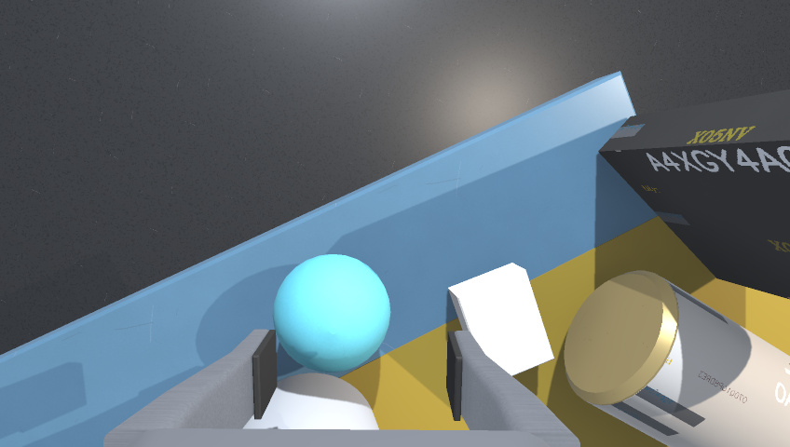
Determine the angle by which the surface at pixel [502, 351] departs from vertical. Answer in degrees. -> 90
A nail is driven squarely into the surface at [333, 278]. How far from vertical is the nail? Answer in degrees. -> 49
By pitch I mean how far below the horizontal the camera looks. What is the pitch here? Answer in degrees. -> 80
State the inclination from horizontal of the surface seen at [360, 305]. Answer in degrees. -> 35
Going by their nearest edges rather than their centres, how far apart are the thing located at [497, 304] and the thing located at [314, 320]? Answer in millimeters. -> 37
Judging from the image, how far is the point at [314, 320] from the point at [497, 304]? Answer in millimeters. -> 100
